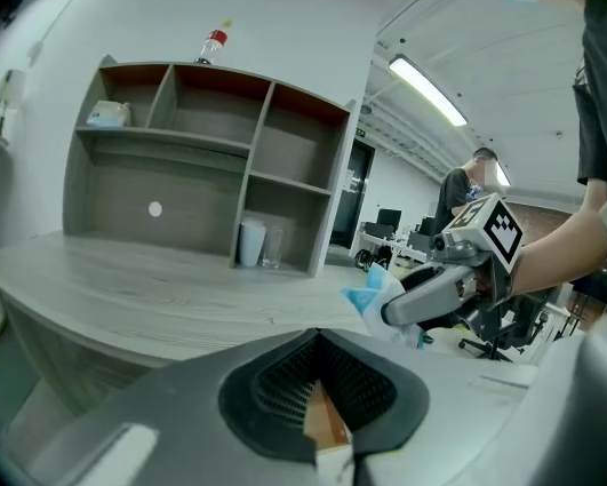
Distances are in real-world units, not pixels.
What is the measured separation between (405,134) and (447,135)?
32.19 inches

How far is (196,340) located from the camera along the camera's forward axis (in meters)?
0.209

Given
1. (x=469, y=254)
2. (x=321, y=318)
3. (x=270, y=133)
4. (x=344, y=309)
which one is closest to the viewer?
(x=469, y=254)

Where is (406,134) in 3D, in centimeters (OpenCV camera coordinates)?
(188.1, -205.8, 259.3)

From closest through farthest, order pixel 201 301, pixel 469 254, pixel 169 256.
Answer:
pixel 469 254
pixel 201 301
pixel 169 256

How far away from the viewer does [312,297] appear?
42.3 cm

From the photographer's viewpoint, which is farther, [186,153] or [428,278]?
[186,153]

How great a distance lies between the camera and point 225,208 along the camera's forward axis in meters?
0.556

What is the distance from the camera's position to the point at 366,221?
3.787 meters

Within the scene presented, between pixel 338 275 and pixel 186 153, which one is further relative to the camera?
pixel 338 275

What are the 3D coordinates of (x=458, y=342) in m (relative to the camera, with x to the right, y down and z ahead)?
(1.691, 1.105, 1.304)

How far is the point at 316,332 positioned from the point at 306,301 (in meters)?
0.312

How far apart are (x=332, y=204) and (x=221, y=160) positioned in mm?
384

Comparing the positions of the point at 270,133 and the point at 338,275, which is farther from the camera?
the point at 338,275

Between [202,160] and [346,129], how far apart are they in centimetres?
47.0

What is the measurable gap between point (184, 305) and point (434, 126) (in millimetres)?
3731

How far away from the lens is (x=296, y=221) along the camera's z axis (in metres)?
0.634

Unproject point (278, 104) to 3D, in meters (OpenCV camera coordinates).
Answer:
(-0.093, -0.471, 0.498)

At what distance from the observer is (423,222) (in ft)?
7.522

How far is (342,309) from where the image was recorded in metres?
0.396

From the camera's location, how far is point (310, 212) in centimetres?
63.8

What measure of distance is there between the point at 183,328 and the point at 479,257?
0.389 metres

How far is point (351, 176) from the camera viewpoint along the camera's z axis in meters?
3.576
